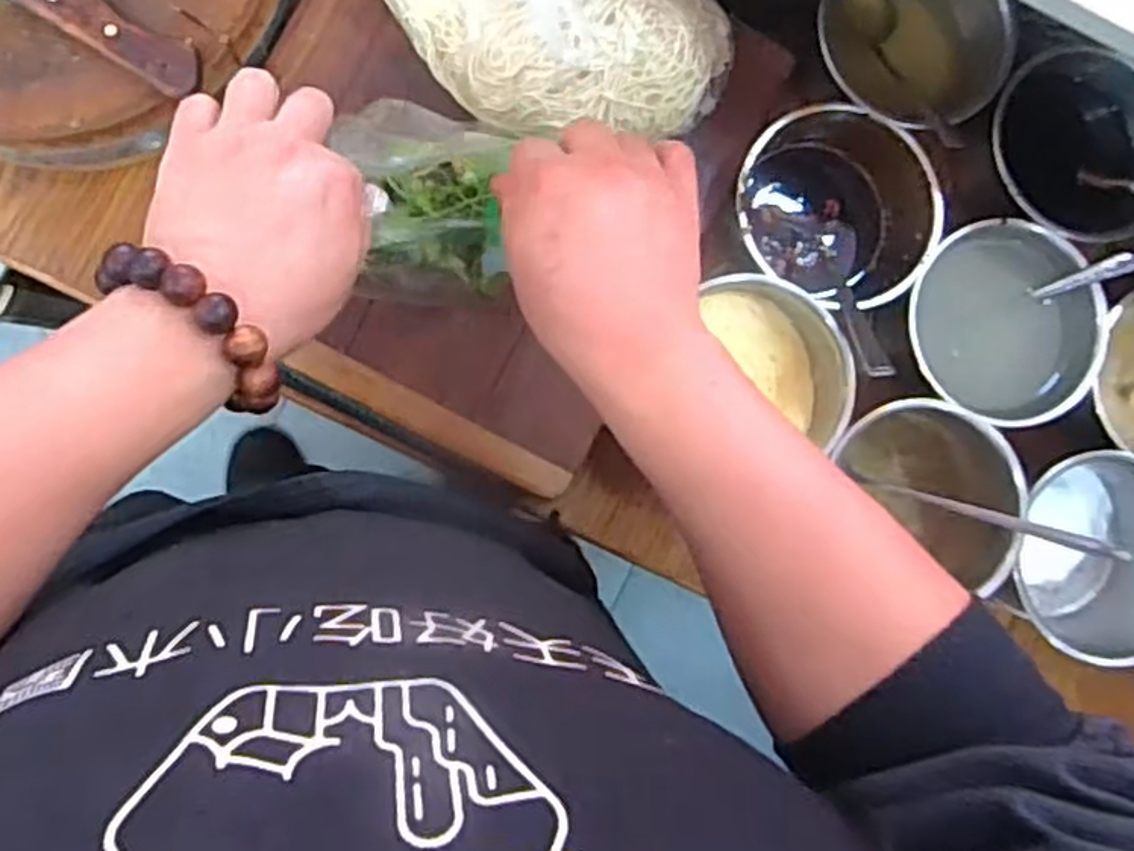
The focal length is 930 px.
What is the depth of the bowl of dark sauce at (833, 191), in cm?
64.8
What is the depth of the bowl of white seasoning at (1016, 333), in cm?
64.0
